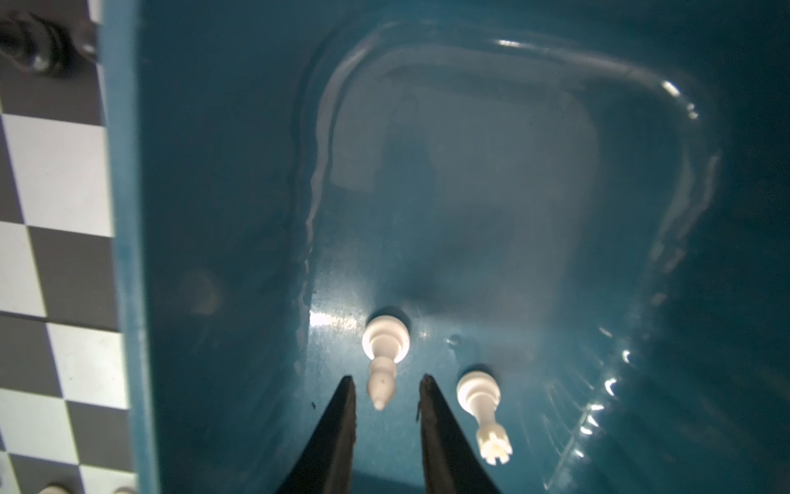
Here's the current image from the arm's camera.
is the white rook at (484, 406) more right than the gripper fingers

yes

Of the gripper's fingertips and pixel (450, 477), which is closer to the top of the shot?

the gripper's fingertips

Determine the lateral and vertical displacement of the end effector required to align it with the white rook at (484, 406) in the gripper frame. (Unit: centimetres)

right by 4.1 centimetres, then down by 2.0 centimetres

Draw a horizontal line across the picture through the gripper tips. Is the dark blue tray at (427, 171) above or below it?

above

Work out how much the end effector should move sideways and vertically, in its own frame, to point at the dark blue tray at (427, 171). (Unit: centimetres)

right by 1.7 centimetres, then up by 6.1 centimetres

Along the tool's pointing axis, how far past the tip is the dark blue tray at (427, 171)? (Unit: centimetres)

3.9 centimetres

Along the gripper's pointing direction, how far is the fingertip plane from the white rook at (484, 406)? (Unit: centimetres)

0.8 centimetres

